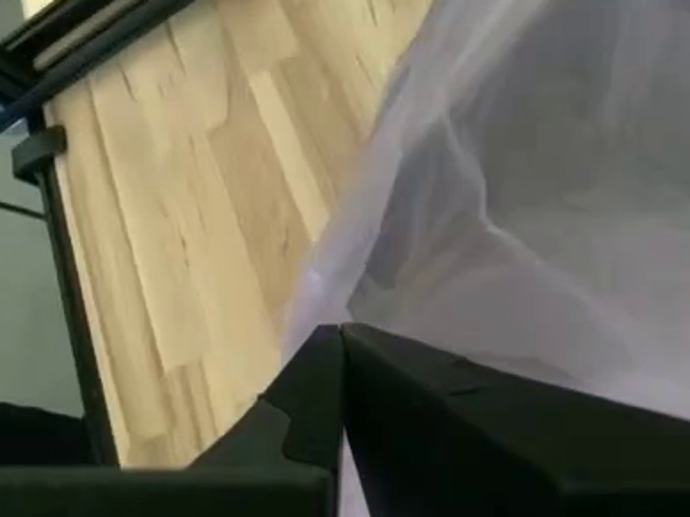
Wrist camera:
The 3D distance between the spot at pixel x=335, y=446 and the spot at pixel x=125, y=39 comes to 48.2 centimetres.
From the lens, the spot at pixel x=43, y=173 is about 46.7 centimetres away.
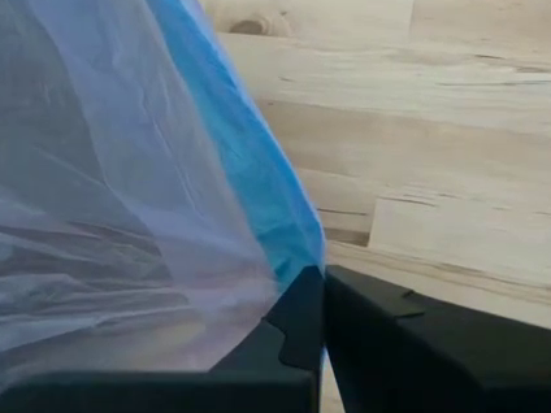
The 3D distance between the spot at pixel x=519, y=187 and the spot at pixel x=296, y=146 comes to 14.5 centimetres.
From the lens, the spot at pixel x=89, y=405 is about 3.6 centimetres away.
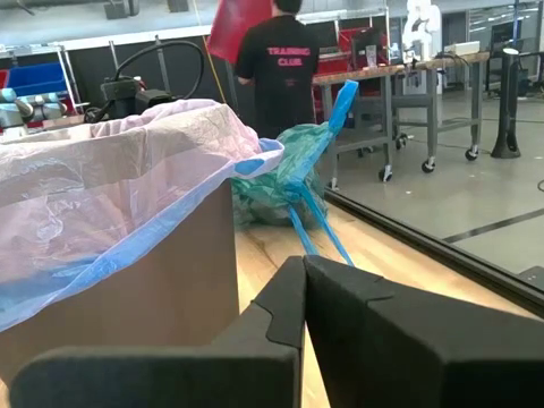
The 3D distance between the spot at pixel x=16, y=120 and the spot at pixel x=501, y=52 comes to 413.1 centimetres.
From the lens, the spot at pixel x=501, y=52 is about 351.8 centimetres away.
